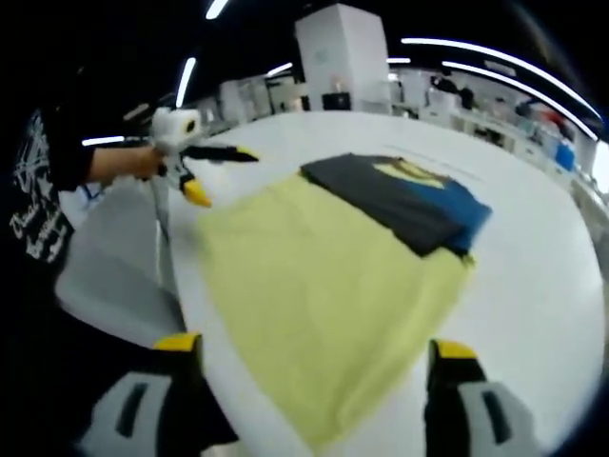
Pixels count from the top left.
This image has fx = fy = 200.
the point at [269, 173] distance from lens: 43.1 cm
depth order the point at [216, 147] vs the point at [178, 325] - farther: The point at [216, 147]
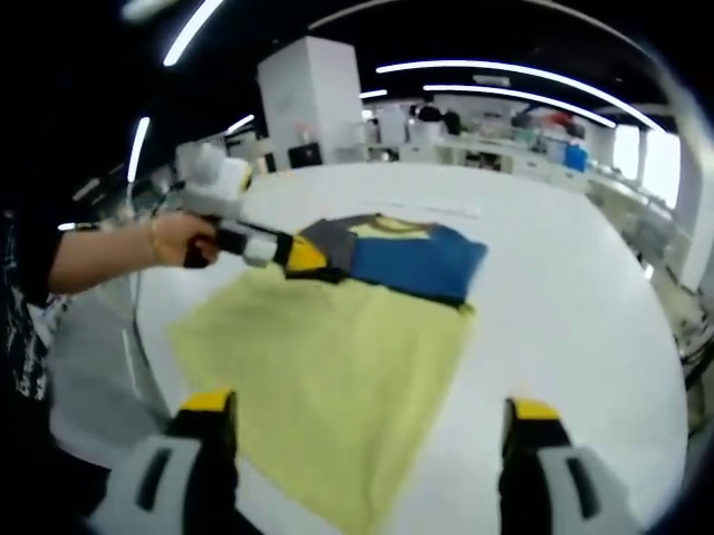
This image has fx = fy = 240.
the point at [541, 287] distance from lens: 25.0 cm
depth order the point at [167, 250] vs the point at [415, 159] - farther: The point at [415, 159]
